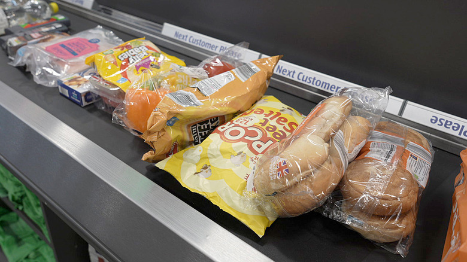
Q: Could you work out the distance between the yellow crisp packet at column 234, row 159 and the clear plastic bread bag at column 316, row 152?
(1) 16.0 cm
(2) 38.3 cm
(3) 24.7 cm
A: 1
Q: Estimate the camera's range to the orange fruit in packaging.
(1) 183.1 cm
(2) 40.5 cm
(3) 389.2 cm
(4) 86.1 cm
A: 4
Q: How much farther away does the red tomato at column 217, row 67 sit than the yellow crisp packet at column 234, row 159?
(1) 20.5 cm
(2) 9.4 cm
A: 1
Q: Which one's nearer, the point at column 185, row 167 or the clear plastic bread bag at column 316, row 152?
(1) the clear plastic bread bag at column 316, row 152
(2) the point at column 185, row 167
A: 1
Q: Am I right that the bread roll at column 301, row 148 is closer to the camera than the point at column 273, row 42, or not?
(1) No
(2) Yes
A: 2
Q: I need to know: is the point at column 293, row 51 over 200 cm from the camera?
(1) No
(2) Yes
A: 1
